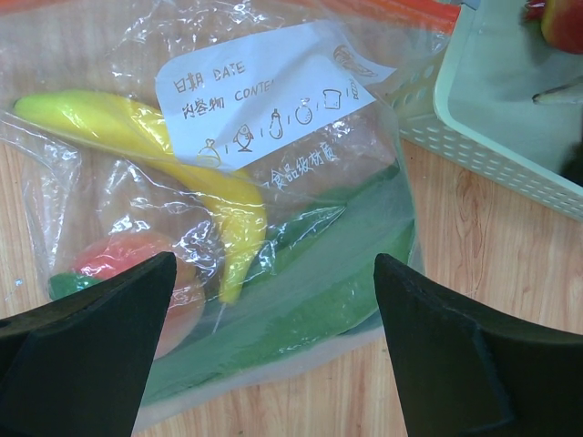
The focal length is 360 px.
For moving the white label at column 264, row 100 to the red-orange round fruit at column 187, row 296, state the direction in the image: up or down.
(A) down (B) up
A
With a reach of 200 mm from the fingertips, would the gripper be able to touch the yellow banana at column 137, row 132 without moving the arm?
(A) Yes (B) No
A
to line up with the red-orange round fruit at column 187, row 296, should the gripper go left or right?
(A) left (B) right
A
